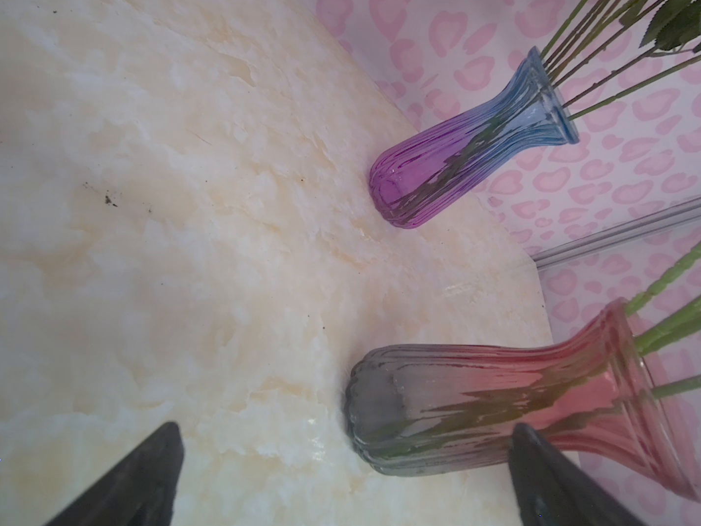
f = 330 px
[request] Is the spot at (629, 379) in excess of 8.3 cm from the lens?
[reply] yes
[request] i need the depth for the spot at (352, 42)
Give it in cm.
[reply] 55.0
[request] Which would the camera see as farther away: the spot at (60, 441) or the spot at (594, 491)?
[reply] spot at (60, 441)
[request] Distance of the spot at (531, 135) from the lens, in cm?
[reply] 33.7
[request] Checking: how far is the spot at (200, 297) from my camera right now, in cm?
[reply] 24.1
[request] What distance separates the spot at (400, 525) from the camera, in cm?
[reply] 30.8
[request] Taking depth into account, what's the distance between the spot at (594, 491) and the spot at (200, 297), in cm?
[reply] 23.5
